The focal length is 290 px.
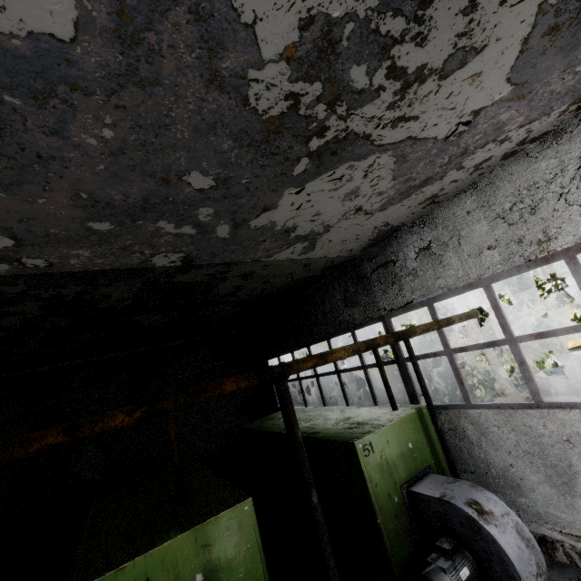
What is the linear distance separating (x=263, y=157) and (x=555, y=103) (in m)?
4.10

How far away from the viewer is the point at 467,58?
9.45 feet

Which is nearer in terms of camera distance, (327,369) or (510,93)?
(510,93)

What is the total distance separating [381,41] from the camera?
2473 millimetres

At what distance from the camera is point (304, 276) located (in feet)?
29.1

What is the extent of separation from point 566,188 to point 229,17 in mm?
5414

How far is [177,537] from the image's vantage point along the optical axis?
134 inches

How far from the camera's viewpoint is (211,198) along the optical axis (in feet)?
12.8

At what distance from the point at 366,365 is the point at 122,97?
26.9ft

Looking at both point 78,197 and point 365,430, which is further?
point 365,430

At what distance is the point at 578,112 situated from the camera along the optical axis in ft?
14.2

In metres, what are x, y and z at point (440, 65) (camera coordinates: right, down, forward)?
(1.49, -2.22, 2.88)

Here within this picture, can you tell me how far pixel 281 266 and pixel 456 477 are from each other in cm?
552

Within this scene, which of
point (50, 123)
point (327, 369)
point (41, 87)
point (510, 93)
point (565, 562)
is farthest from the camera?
point (327, 369)

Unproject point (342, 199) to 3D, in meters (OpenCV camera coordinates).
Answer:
(0.88, -1.54, 4.91)

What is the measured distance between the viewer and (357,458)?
16.1 ft

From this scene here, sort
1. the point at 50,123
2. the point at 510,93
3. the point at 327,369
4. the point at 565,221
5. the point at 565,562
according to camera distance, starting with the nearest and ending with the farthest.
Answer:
the point at 50,123
the point at 510,93
the point at 565,221
the point at 565,562
the point at 327,369

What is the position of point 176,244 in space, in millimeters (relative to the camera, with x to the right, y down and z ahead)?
(-1906, -767, 4859)

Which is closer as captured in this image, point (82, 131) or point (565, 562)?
point (82, 131)

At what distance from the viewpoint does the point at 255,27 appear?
2119 millimetres

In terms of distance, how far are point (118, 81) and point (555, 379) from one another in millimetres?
21824

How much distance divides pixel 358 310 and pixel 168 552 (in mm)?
6770

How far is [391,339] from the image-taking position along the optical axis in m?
3.41
